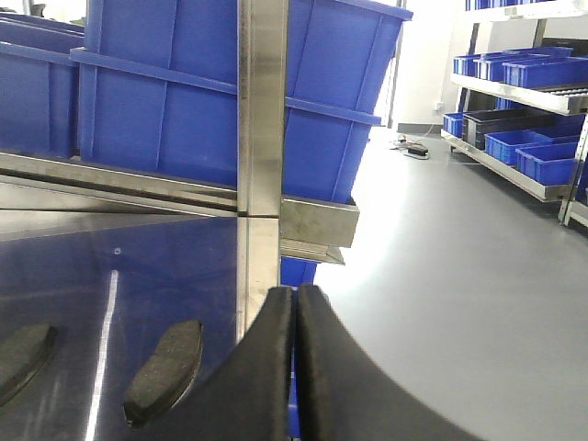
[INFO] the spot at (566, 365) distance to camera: 186 centimeters
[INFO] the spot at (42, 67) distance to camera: 70 centimeters
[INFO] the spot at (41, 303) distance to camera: 43 centimeters
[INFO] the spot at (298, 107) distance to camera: 70 centimeters
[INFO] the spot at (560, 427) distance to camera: 156 centimeters
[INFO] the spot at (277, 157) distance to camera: 64 centimeters
